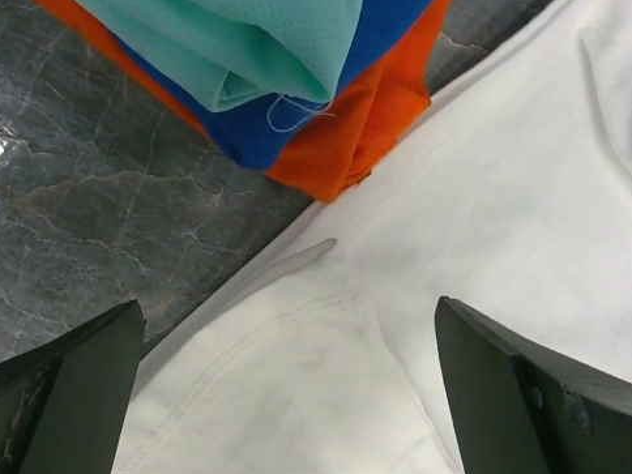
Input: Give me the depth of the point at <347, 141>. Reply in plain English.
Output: I'd estimate 6.7 inches.
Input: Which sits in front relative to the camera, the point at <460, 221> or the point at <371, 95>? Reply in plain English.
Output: Looks like the point at <371, 95>.
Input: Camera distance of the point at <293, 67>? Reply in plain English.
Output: Looks like 4.5 inches.
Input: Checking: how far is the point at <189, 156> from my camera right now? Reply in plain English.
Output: The camera is 6.6 inches from the point at <189, 156>.
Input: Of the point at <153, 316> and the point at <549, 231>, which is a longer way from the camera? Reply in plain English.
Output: The more distant is the point at <549, 231>.
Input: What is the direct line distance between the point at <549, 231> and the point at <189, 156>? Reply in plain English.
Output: They're about 6.7 inches apart.
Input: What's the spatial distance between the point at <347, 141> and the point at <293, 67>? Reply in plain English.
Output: I get 2.2 inches.
